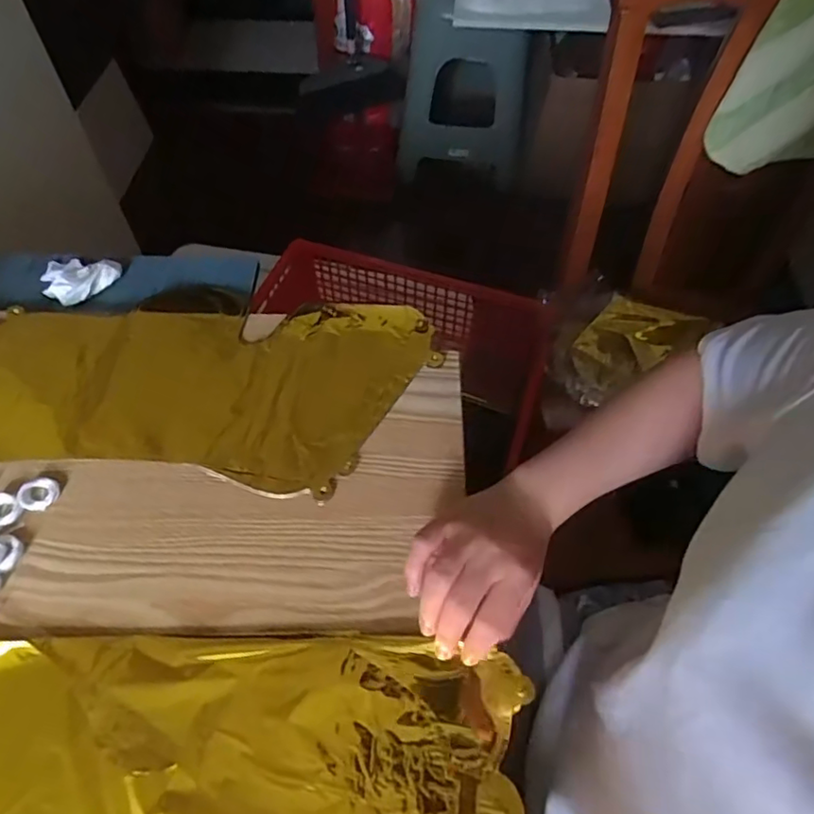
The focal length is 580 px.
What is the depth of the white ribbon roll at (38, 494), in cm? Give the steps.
Endpoints: (16, 493), (60, 493)
Physical size: about 3.5 cm
Apparent size = 60 - 16 = 44 px
Depth = focal length * physical size / apparent size = 580 * 3.5 / 44 = 46.1 cm
